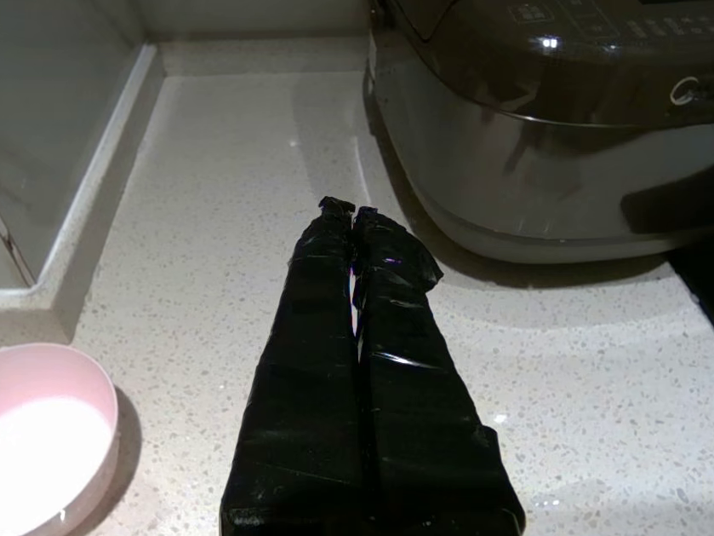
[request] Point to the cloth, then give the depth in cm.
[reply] I can't find the cloth in this picture.
